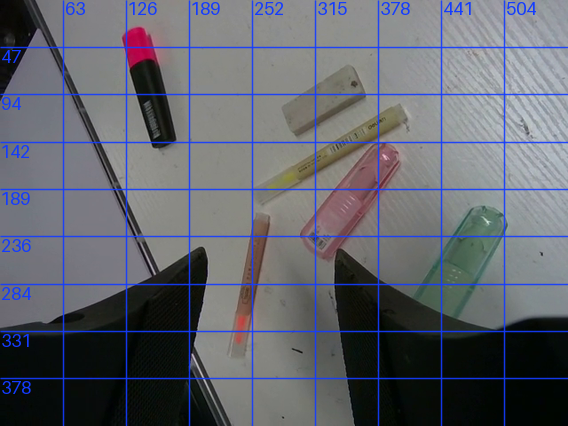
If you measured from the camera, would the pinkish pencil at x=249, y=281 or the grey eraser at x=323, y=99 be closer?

the grey eraser

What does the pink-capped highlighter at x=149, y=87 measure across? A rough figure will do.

3 centimetres

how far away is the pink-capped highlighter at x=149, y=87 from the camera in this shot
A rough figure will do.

30 centimetres

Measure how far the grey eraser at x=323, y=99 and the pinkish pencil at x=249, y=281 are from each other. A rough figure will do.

14 centimetres

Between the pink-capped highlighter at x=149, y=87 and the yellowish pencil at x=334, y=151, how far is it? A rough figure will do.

18 centimetres

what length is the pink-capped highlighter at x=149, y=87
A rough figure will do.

11 centimetres

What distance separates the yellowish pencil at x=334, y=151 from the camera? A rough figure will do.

23 centimetres

